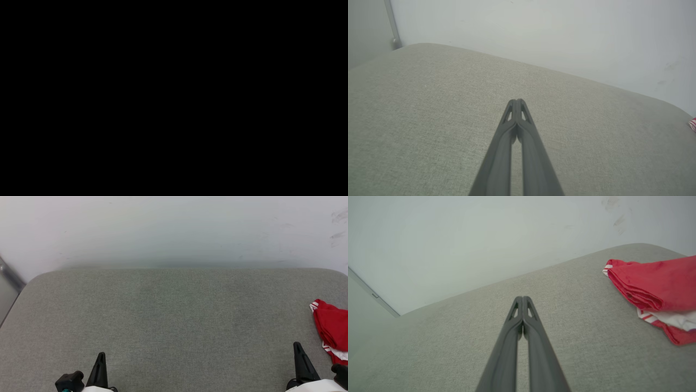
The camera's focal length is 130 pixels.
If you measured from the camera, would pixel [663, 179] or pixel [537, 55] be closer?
Pixel [663, 179]
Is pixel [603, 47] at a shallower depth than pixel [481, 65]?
No
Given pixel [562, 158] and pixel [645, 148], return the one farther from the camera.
Pixel [645, 148]
